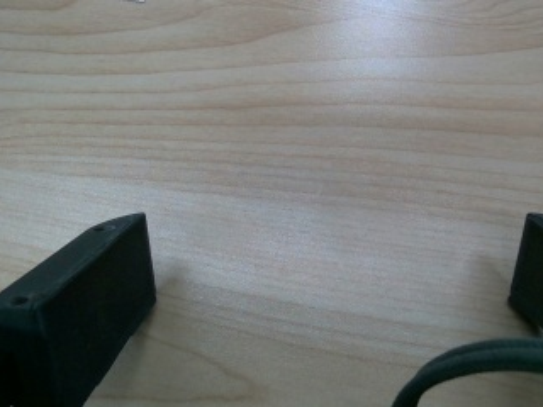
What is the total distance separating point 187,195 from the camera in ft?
0.45

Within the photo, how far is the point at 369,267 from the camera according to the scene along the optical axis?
11.8 centimetres

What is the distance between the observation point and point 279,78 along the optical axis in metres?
0.16

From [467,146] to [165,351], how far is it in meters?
0.12

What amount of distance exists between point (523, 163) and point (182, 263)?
0.414 feet

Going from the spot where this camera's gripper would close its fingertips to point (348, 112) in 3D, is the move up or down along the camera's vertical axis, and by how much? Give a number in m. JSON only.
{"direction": "up", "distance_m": 0.043}

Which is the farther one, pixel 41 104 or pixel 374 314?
pixel 41 104

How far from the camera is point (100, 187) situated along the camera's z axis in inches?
5.64

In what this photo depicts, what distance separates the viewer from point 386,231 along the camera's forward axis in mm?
122

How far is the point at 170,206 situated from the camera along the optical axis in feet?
0.45

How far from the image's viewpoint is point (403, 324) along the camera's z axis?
10.9 centimetres

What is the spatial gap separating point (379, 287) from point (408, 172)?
0.04 m

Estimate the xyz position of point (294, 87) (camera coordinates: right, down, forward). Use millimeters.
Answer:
(10, -49, 154)

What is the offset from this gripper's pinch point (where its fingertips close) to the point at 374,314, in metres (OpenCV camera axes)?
(0.014, 0.028, 0.000)

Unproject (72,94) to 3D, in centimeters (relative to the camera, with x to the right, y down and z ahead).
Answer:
(-8.6, -4.7, 16.6)

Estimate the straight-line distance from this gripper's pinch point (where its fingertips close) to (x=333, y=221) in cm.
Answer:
1.5

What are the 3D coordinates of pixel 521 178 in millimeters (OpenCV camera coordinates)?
(89, -9, 124)

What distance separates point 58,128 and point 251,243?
0.320ft

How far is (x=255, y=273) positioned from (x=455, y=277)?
65mm

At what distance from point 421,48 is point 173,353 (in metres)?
0.15

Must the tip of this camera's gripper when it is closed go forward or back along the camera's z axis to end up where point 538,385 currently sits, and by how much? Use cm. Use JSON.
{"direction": "back", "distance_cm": 2.7}

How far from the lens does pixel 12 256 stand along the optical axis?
5.32 inches

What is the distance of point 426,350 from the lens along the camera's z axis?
105 millimetres

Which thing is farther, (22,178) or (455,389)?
(22,178)
